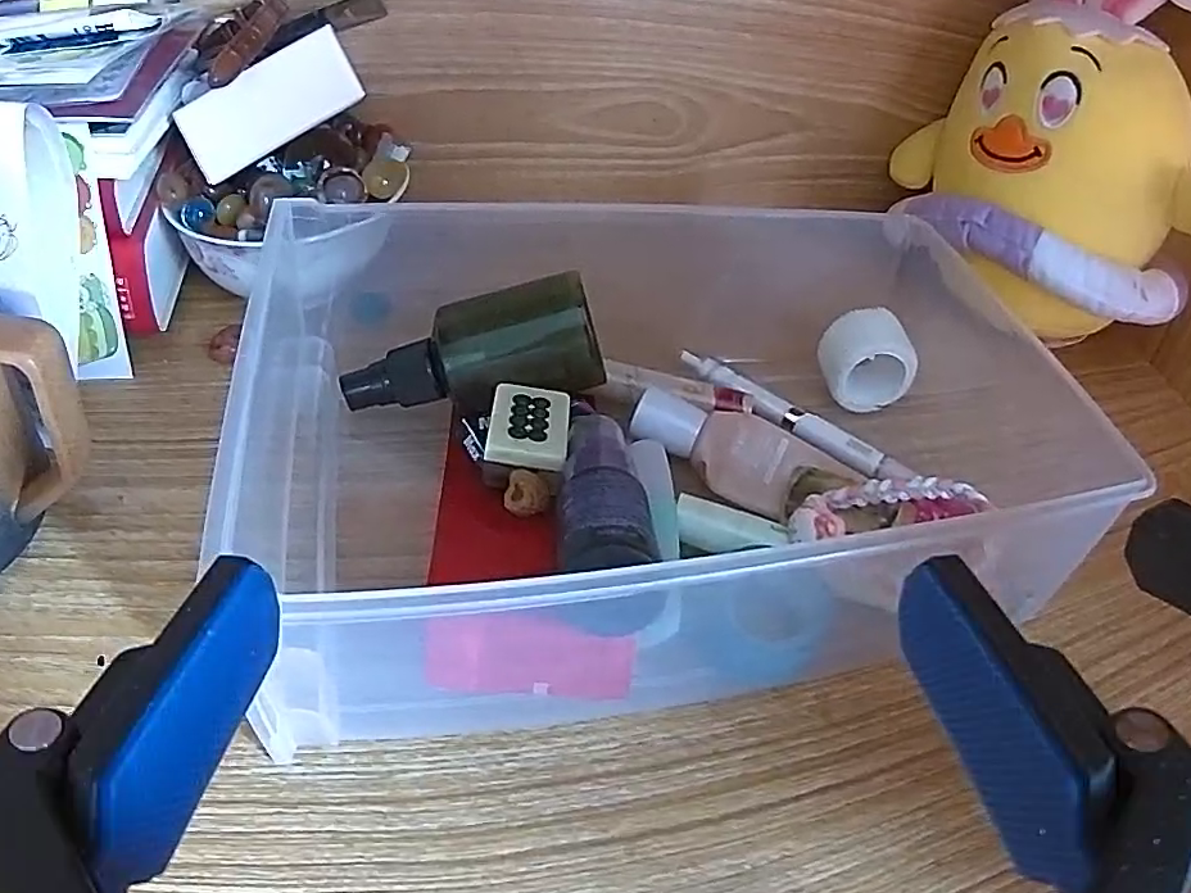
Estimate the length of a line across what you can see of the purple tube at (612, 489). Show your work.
True size ≈ 2.2 cm
Edge pixels: (558, 496), (643, 486)
Size in pixels = √((643 - 558)² + (496 - 486)²) = 86 px
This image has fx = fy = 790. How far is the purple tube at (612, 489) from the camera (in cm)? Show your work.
Distance = focal length · true size / size in pixels = 790 · 2.2 / 86 = 20.2 cm
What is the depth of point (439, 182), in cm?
39.5
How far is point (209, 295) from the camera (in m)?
0.333
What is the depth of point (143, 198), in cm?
27.6
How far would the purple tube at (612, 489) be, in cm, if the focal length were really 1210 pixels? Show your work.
Distance = focal length · true size / size in pixels = 1210 · 2.2 / 86 = 31.0 cm
